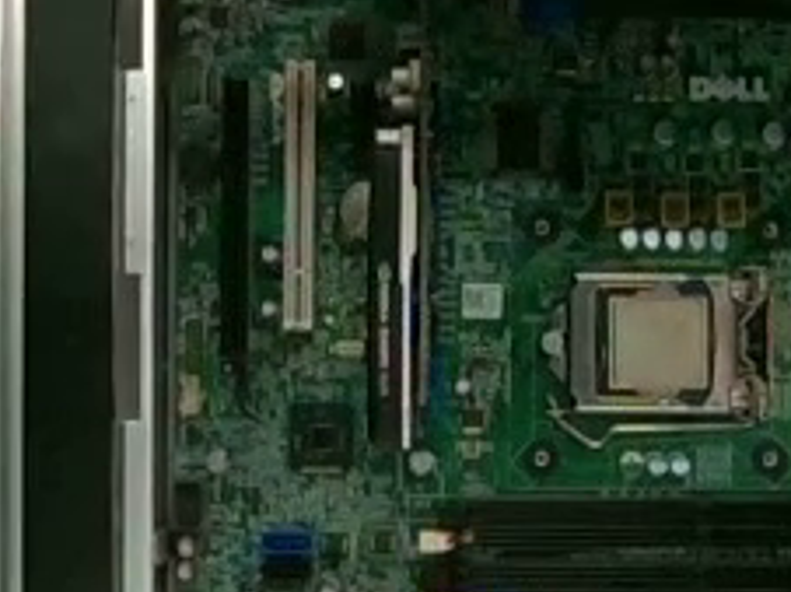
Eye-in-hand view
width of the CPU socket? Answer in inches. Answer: 2.6 inches
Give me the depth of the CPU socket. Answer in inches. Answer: 17.6 inches
